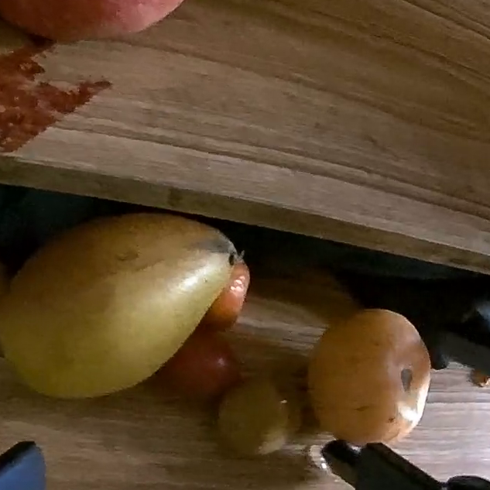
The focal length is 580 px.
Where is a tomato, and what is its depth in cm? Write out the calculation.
Location: (202, 370)
Endpoints: (181, 394), (229, 343)
Apparent size = √((229 - 181)² + (394 - 343)²) = 70 px
Actual size ≈ 2.3 cm
Distance from the camera = focal length × actual size / apparent size = 580 × 2.3 / 70 = 19.1 cm
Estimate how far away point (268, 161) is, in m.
0.164
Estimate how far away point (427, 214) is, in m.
0.174
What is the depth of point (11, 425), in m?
0.174
